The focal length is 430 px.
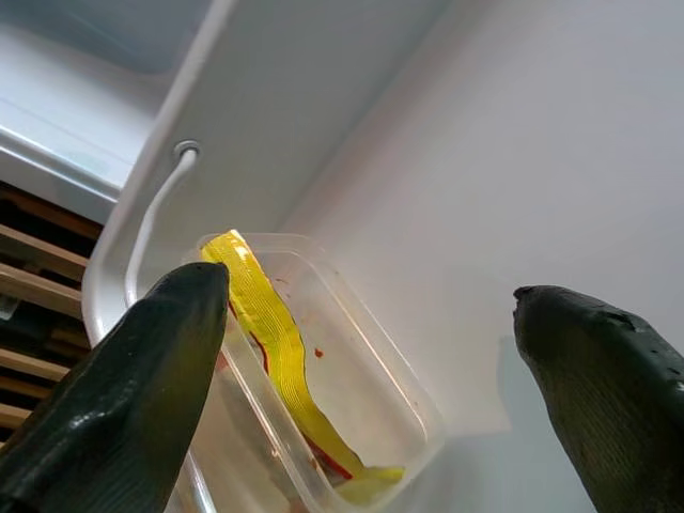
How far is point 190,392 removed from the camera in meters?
0.076

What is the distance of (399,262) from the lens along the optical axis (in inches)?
6.15

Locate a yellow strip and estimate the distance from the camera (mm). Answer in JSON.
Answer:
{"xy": [273, 331], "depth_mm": 123}

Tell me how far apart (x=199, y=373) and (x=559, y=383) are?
0.069m

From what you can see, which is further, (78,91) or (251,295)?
(78,91)

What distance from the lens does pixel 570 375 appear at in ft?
0.265

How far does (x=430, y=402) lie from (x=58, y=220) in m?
0.254

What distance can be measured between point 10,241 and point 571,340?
28.5 centimetres

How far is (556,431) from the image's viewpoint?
0.088 meters

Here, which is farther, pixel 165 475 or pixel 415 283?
pixel 415 283

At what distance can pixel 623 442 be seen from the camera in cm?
6.7

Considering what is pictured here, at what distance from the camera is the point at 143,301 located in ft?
0.244

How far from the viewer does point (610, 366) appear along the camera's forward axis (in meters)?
0.071

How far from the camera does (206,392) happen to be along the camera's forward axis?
0.087 meters

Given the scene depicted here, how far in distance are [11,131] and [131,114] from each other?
95 mm

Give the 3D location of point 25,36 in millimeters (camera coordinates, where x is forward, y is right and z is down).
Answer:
(319, -234, -158)

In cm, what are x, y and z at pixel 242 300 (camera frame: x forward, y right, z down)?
(12.2, -2.8, 1.4)

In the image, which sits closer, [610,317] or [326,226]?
[610,317]

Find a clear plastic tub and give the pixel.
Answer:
(363,395)
